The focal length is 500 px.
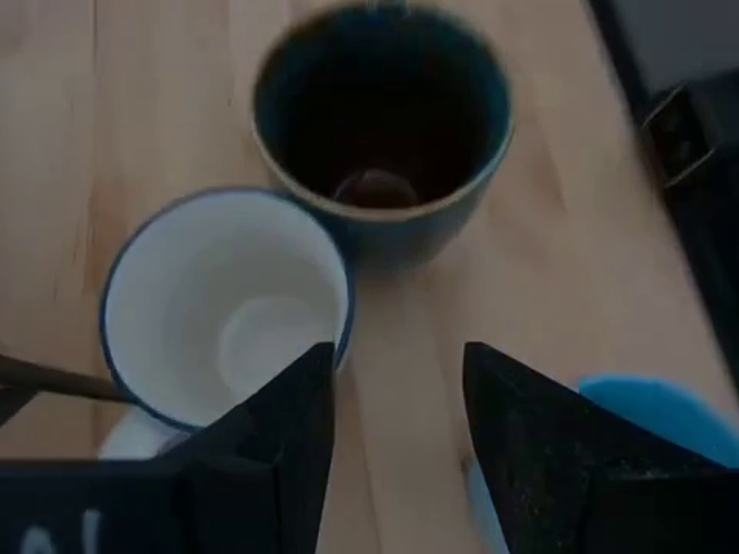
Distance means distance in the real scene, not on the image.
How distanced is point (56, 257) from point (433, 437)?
0.233 m

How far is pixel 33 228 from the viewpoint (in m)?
0.285

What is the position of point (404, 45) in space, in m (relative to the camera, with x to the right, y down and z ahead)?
(0.015, -0.101, 0.217)

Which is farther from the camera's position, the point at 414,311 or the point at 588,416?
the point at 414,311

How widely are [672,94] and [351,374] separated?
23.7 centimetres

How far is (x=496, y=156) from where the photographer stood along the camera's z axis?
17.9 cm

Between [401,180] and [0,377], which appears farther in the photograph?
[401,180]

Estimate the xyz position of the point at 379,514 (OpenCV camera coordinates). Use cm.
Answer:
(0.5, 11.7, 24.4)

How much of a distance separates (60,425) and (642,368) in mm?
309

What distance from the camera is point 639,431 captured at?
2.67 inches

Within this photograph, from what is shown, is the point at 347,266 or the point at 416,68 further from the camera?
the point at 416,68

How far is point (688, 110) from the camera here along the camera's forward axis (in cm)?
26.6

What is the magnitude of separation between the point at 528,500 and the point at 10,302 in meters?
0.298

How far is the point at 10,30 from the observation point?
33.0 centimetres

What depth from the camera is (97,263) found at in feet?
0.917

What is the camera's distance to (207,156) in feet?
0.997

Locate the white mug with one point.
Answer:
(227, 308)

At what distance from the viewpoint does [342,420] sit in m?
0.257
